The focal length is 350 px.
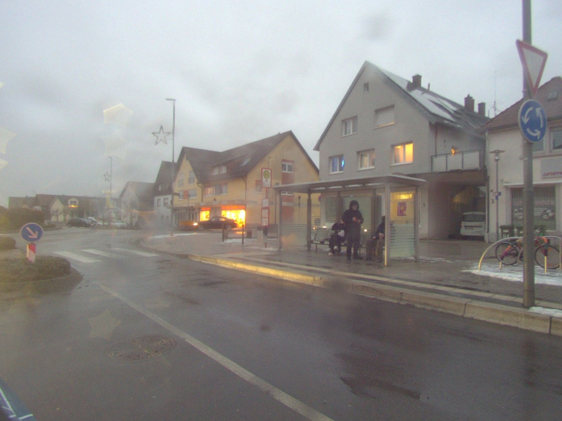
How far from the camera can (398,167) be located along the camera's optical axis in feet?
78.4

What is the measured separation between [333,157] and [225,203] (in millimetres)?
17640

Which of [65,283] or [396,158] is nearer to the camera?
[65,283]

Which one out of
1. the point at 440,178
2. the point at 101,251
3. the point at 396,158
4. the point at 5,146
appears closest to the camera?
the point at 5,146

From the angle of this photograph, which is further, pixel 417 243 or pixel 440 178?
pixel 440 178

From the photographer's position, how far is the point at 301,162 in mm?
46296

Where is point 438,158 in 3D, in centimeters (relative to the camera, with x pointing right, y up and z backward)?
(1007, 325, -2280)

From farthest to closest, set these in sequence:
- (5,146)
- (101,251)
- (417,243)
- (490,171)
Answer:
(490,171) → (101,251) → (417,243) → (5,146)

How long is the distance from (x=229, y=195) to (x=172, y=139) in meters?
22.5

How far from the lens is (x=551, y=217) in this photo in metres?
18.4

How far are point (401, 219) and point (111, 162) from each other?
40.1 metres

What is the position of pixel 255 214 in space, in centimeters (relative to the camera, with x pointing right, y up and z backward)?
(-299, -50, -4166)

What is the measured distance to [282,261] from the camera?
10.2 metres

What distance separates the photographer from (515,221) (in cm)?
1956

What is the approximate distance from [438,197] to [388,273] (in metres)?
16.2

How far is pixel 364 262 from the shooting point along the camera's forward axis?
10.4 meters

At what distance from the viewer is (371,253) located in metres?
10.4

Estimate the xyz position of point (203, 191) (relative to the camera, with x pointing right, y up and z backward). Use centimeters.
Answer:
(-1097, 257, -5015)

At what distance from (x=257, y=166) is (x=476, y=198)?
23738 mm

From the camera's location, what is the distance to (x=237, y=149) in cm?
5472

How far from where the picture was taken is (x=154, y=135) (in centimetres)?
2194

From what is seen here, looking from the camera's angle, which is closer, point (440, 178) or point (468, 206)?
point (440, 178)

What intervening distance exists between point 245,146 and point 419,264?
1774 inches
